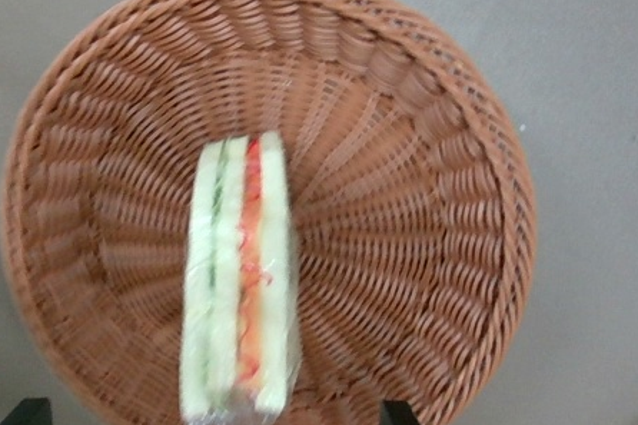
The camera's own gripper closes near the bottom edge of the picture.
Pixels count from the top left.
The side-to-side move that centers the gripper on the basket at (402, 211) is ten centimetres to the right.
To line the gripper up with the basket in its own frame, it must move four centimetres up.
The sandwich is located eleven centimetres from the end effector's fingertips.
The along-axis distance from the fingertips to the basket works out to seventeen centimetres.
